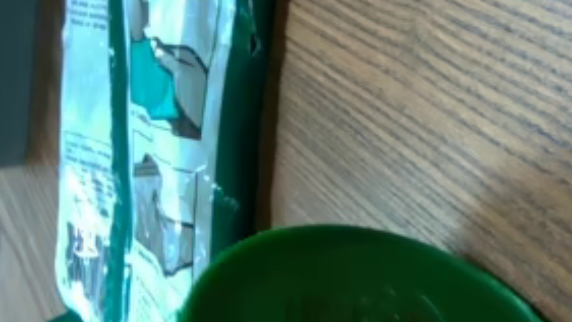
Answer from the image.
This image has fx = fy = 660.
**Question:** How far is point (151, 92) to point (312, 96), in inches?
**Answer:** approximately 2.2in

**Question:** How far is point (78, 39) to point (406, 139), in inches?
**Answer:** approximately 6.3in

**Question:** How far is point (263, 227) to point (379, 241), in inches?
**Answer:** approximately 3.0in

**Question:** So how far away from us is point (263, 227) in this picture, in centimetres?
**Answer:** approximately 19.1cm

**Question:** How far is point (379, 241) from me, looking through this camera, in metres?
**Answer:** approximately 0.118m

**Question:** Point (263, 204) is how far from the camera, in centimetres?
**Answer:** approximately 19.0cm

